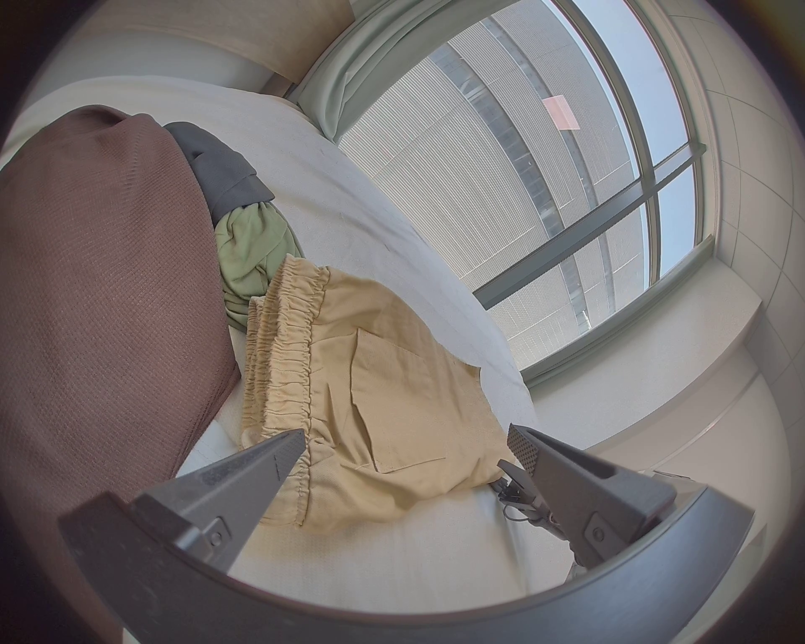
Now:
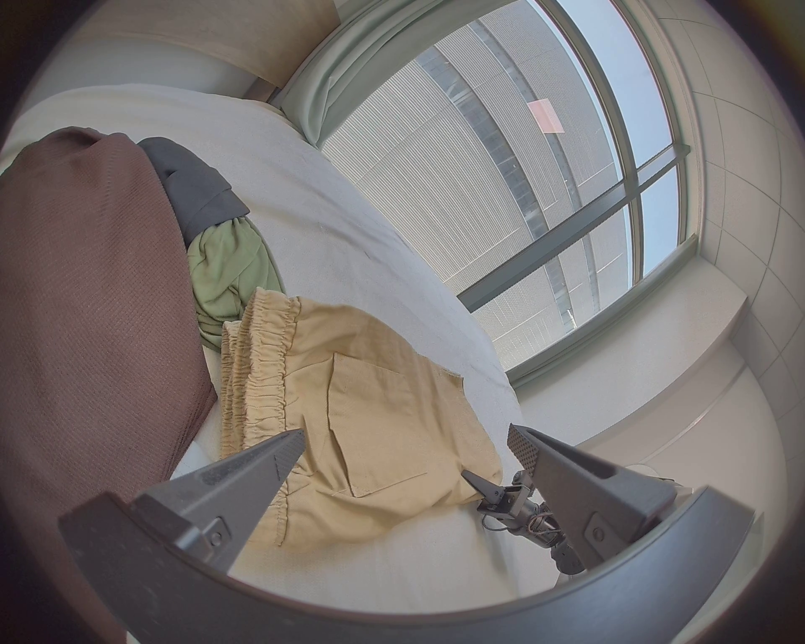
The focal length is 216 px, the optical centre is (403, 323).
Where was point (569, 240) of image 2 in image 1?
[585, 239]
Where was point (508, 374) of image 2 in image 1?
[523, 373]
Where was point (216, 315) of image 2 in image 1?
[243, 294]
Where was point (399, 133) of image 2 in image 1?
[415, 129]
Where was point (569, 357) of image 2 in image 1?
[583, 358]
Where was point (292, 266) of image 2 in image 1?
[316, 253]
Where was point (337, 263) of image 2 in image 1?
[358, 253]
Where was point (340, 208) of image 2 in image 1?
[358, 201]
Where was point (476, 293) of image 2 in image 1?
[491, 291]
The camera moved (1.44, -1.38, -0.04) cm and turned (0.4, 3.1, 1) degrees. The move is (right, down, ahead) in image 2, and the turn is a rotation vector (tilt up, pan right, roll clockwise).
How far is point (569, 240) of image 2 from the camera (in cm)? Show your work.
In image 1: (585, 239)
Lens distortion: too large to triangulate
Estimated depth ≈ 105.9 cm
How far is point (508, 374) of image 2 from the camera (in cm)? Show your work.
In image 1: (523, 373)
Lens distortion: too large to triangulate
Estimated depth ≈ 176.1 cm
